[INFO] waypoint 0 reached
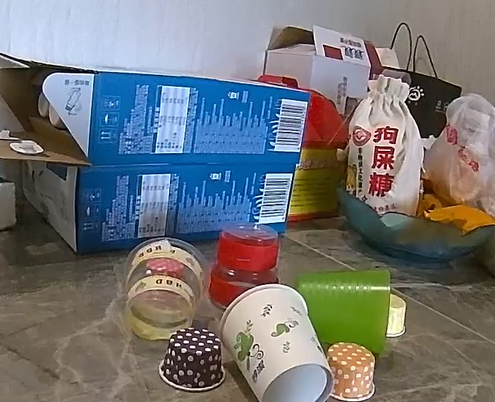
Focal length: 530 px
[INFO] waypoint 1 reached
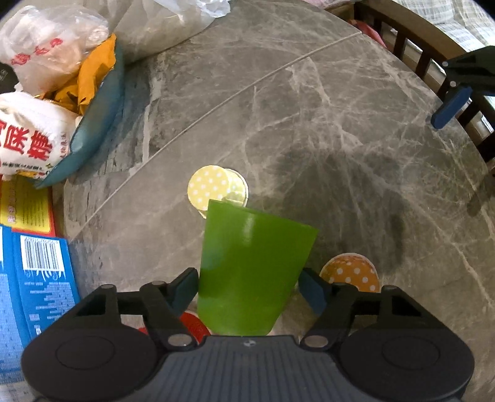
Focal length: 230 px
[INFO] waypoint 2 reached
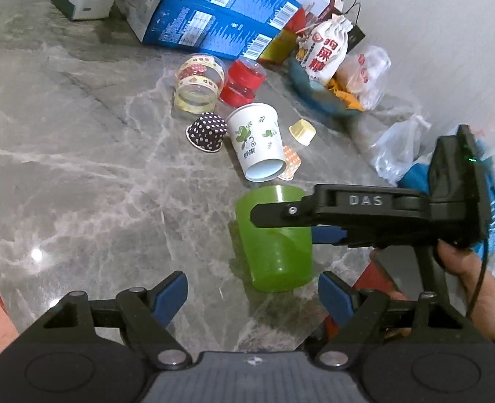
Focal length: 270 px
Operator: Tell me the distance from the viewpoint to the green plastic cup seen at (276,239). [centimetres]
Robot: 22.6 cm
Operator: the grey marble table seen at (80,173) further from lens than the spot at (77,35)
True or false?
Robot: false
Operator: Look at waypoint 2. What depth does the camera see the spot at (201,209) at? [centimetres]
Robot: 27.0 cm
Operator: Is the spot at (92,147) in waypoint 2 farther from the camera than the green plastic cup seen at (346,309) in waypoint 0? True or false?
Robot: false
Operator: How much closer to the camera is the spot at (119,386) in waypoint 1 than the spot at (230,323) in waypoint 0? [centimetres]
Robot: 33.7 cm
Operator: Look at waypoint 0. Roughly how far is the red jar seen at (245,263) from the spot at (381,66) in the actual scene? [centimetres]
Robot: 68.2 cm
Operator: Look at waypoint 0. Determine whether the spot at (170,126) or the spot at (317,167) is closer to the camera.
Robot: the spot at (170,126)
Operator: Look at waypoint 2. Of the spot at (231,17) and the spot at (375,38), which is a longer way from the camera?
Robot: the spot at (375,38)
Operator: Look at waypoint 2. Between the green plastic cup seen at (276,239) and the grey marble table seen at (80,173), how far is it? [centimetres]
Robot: 18.3 cm
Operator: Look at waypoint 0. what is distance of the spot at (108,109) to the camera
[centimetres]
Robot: 53.0 cm
